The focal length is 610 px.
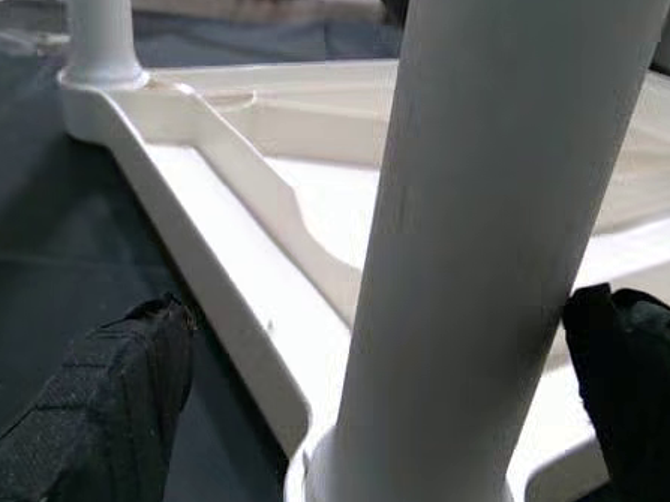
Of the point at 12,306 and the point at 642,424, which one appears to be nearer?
the point at 642,424

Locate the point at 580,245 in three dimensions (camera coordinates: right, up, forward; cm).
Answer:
(3.6, 0.1, 8.9)

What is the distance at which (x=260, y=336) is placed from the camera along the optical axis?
181 mm

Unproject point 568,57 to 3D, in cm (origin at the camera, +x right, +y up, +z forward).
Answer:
(2.7, 2.3, 7.2)

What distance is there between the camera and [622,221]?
31.9 centimetres

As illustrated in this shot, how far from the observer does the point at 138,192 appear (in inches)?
11.86

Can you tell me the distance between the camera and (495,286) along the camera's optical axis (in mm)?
85

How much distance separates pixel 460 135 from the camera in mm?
78

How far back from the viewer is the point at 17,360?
0.664 ft

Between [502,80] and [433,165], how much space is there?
1.4cm

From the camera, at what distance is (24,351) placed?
0.678ft

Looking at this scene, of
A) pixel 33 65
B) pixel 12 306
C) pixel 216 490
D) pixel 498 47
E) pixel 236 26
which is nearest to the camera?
pixel 498 47

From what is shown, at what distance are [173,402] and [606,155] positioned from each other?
7.1cm

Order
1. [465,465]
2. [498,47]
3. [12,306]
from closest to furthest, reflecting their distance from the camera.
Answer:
1. [498,47]
2. [465,465]
3. [12,306]

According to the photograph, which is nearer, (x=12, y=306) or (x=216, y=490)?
(x=216, y=490)

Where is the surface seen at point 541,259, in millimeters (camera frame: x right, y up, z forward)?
(29, -1, 85)

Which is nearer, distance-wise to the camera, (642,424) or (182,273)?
(642,424)

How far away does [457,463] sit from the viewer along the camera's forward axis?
10.1 cm

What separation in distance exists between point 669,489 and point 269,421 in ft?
0.405

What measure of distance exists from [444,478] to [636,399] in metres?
0.036

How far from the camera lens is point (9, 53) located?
0.537 metres

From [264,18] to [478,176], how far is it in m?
0.891

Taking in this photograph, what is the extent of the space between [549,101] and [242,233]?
0.212m
